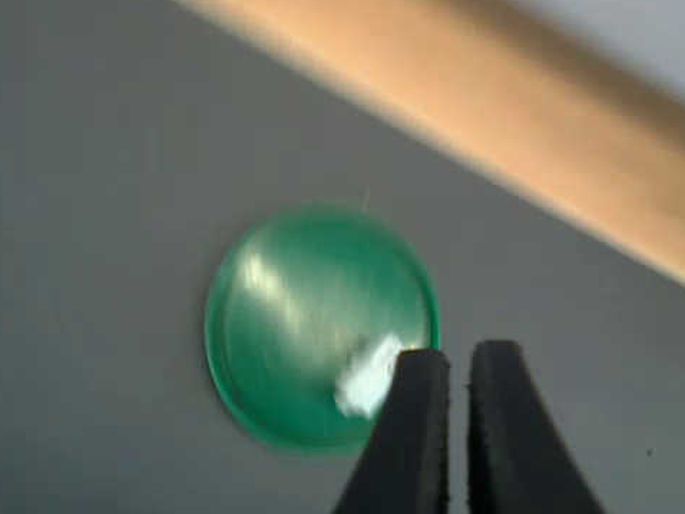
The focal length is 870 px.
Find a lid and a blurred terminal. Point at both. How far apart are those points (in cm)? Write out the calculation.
Lid: at (293, 308), depth ≈ 32.6 cm
Blurred terminal: at (369, 375), depth ≈ 32.5 cm
Difference in the image plane ≈ 3.8 cm
Depth difference = 32.6 - 32.5 = 0.1 cm
Distance = √(difference in the image plane² + depth difference²) = √(3.8² + 0.1²) = 3.8 cm
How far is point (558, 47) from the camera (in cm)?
37.1
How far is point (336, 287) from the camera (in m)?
0.331
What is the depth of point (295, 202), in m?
0.335
